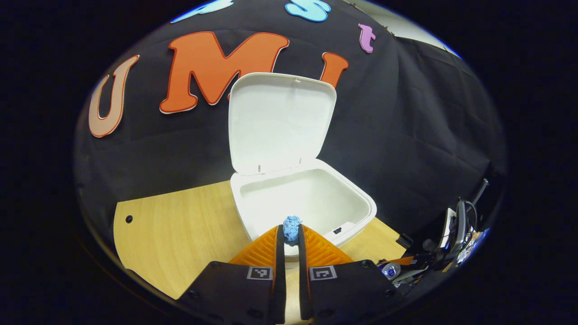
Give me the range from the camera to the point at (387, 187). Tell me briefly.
Depth: 21.2in.
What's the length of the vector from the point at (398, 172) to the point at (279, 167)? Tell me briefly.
Looks like 20.7in.
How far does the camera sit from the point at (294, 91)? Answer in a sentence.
The point at (294, 91) sits about 8.0in away.
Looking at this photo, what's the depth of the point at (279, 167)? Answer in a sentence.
It's roughly 11.5in from the lens.
